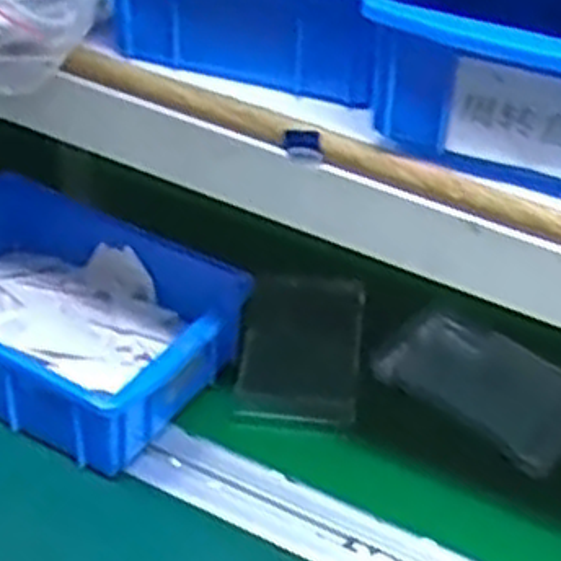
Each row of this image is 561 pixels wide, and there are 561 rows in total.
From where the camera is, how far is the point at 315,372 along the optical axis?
0.658 metres

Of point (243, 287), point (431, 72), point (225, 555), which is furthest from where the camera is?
point (243, 287)

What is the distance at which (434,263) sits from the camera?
46.8cm

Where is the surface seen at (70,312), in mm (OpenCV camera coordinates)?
(-123, 18, 655)

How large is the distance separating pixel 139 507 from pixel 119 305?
13.2 centimetres

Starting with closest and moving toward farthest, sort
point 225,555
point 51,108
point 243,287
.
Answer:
point 51,108 → point 225,555 → point 243,287

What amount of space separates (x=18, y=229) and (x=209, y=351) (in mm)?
184

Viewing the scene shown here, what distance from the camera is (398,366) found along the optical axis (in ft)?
2.170

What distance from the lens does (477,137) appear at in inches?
16.74

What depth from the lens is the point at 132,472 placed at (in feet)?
1.993

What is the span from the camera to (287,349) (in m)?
0.676

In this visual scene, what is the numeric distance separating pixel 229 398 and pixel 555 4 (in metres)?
0.292

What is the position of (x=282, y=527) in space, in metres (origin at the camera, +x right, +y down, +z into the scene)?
(0.002, 0.132, 0.586)

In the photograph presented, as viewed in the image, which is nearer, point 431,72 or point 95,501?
point 431,72

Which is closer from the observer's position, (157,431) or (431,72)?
(431,72)

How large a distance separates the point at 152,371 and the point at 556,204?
251 mm

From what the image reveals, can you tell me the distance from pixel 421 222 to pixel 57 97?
0.561 feet

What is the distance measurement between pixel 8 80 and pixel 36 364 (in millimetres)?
173

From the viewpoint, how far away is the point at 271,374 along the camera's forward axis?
661 millimetres

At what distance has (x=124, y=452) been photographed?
600 millimetres

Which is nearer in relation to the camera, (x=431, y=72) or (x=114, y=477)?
(x=431, y=72)

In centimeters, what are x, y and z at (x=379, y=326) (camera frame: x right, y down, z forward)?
(6.3, 3.0, 68.9)

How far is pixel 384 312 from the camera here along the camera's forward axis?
70.3 centimetres
